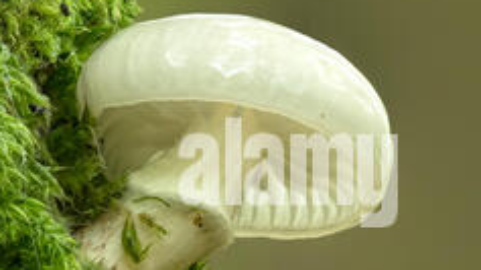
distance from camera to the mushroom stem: 8 in.
